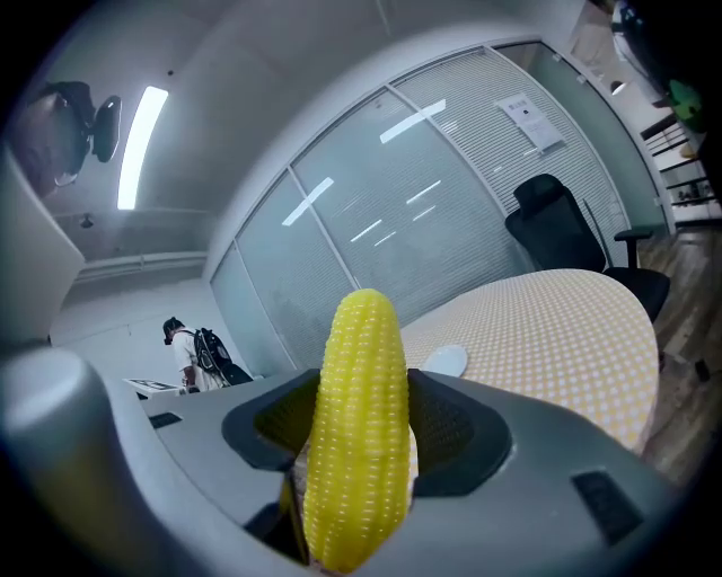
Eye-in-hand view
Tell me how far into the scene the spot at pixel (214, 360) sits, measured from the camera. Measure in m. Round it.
1.13 metres or so.
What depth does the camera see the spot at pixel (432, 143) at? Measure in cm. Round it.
I'd say 87 centimetres.
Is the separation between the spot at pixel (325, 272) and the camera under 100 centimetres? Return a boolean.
False
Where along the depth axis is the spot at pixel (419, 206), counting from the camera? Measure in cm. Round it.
99 centimetres or so.
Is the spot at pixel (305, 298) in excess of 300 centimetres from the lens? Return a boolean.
False
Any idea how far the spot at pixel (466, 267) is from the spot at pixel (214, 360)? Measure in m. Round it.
They're about 2.05 metres apart.
